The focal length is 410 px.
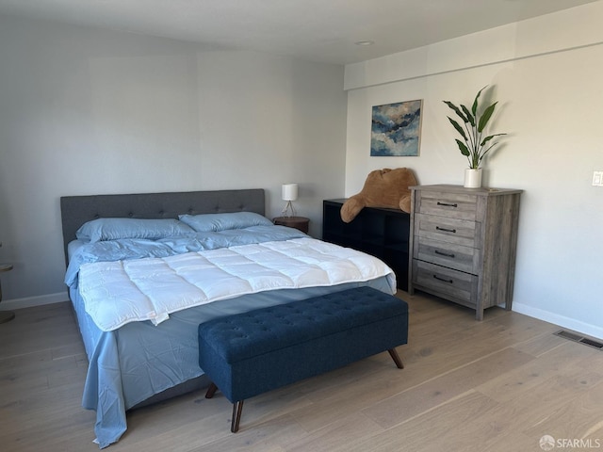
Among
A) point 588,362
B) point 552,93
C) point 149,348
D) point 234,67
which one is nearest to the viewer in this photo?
point 149,348

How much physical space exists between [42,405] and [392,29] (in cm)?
348

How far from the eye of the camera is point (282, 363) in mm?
1987

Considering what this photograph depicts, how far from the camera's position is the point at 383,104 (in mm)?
4477

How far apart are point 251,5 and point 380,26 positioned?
1.07m

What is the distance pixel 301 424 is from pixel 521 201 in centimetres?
249

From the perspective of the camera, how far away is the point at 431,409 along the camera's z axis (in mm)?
2119

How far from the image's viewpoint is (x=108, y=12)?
120 inches

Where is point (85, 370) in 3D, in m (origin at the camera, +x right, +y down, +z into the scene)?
(-1.28, 0.86, 2.45)

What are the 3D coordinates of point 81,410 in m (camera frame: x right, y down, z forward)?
(-1.10, 0.92, 2.07)

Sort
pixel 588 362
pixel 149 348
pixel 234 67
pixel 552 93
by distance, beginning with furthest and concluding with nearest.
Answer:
pixel 234 67 > pixel 552 93 > pixel 588 362 > pixel 149 348

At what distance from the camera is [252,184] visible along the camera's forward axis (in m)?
4.41

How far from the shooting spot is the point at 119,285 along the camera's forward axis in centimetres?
221

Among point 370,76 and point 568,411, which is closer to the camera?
point 568,411

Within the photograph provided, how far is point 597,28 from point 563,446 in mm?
2563

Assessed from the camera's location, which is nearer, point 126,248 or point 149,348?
point 149,348

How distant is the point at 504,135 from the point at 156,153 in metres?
3.03

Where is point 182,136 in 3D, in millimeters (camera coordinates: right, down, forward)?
(-1130, -853, 3922)

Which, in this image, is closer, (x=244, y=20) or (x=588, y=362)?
(x=588, y=362)

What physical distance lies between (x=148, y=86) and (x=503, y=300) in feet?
11.8

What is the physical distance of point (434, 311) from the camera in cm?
344

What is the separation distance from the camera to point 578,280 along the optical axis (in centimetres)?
303

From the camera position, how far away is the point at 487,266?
3.19 meters
